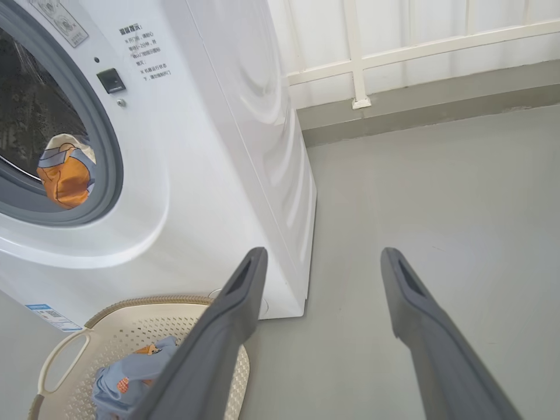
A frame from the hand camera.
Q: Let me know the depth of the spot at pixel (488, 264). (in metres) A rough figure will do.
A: about 0.46 m
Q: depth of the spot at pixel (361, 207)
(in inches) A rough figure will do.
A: about 27 in
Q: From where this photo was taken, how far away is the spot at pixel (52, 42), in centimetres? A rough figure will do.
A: about 29 cm
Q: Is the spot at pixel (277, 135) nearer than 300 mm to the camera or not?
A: no
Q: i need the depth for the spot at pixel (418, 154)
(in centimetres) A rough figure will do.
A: about 79 cm
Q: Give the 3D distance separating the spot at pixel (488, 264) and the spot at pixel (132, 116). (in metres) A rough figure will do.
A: about 0.58 m
